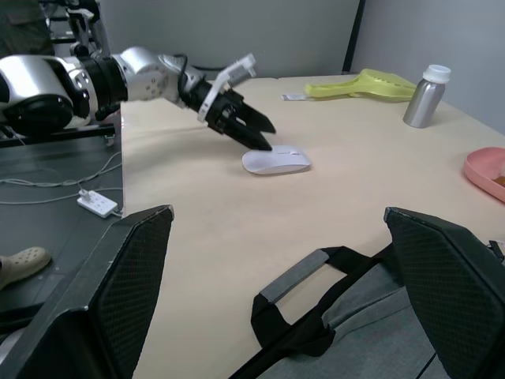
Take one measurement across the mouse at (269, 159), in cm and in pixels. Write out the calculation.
True size ≈ 10.3 cm
Edge pixels: (242, 162), (306, 157)
Size in the image = √((306 - 242)² + (162 - 157)²) = 64 px
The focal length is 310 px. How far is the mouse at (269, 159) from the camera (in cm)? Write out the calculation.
Distance = focal length × true size / size in the image = 310 × 10.3 / 64 = 49.9 cm
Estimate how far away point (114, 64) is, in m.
0.382
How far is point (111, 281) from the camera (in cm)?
6.2
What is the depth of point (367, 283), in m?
0.287
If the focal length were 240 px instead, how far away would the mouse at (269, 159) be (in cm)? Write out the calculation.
Distance = focal length × true size / size in the image = 240 × 10.3 / 64 = 38.6 cm
